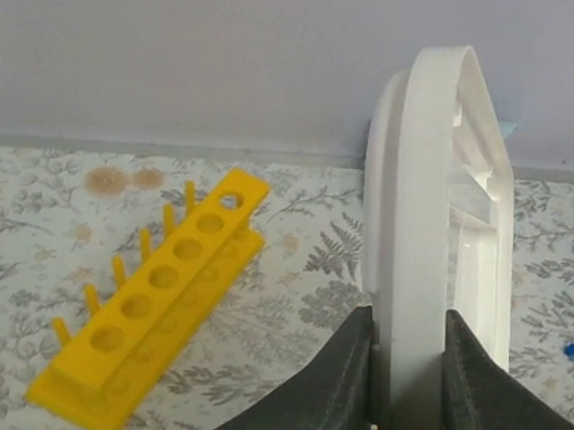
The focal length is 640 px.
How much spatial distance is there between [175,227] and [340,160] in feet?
0.746

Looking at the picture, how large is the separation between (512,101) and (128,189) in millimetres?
426

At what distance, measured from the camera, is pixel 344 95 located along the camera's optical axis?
691 mm

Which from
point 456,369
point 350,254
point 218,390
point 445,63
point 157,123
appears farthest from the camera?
point 157,123

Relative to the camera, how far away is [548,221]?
2.396 feet

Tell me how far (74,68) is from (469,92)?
577mm

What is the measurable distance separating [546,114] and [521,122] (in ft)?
0.103

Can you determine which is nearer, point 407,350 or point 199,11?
point 407,350

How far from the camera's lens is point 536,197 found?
0.755 m

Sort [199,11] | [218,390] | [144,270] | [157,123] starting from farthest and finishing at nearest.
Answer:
[157,123], [199,11], [218,390], [144,270]

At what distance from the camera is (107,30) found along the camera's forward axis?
24.63 inches

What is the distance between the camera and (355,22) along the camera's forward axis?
0.620 m

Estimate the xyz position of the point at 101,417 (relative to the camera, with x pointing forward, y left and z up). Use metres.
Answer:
(0.529, 0.141, -0.159)

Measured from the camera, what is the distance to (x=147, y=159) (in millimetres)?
719

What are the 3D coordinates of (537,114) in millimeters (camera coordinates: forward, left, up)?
(721, -296, 120)

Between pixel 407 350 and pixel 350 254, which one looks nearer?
pixel 407 350

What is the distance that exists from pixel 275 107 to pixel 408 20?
0.172 m

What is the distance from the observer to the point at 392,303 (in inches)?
4.34

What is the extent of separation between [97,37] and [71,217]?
0.169 metres

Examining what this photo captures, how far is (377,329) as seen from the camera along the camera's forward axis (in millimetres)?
122

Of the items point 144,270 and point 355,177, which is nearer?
point 144,270

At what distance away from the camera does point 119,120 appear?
2.334ft

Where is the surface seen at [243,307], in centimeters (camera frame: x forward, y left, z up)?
(61.7, 3.8, -8.7)
